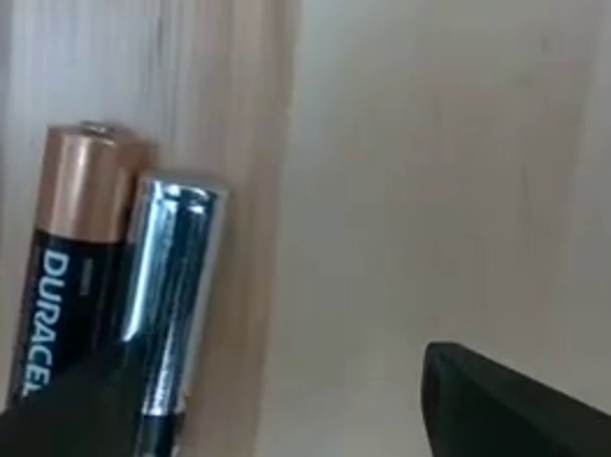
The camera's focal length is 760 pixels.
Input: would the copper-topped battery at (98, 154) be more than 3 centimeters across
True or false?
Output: False
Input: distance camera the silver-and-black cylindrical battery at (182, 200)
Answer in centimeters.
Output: 10.5
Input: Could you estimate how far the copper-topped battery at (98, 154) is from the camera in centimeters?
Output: 10.8
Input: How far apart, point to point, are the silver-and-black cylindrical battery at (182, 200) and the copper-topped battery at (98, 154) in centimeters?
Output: 1.4
